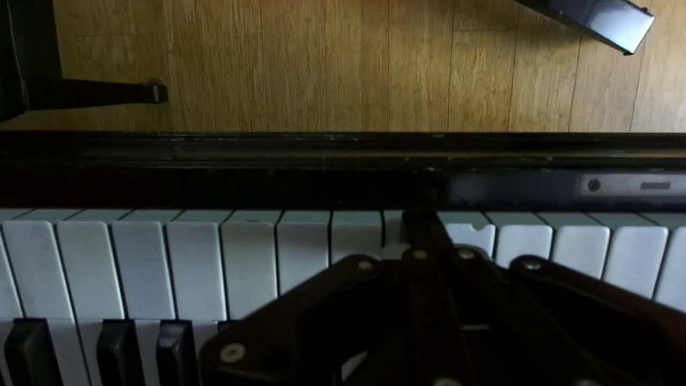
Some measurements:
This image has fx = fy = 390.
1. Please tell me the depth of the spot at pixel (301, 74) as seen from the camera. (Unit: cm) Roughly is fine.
88 centimeters.
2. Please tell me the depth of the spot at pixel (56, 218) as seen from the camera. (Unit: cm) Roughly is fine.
17 centimeters.
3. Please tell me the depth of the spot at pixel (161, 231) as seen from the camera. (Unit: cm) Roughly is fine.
17 centimeters.
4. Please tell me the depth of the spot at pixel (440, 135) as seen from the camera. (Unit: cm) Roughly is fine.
22 centimeters.
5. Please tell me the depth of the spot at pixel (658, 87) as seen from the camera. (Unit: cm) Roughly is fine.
86 centimeters.
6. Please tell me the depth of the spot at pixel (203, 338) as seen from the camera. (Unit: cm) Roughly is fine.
18 centimeters.
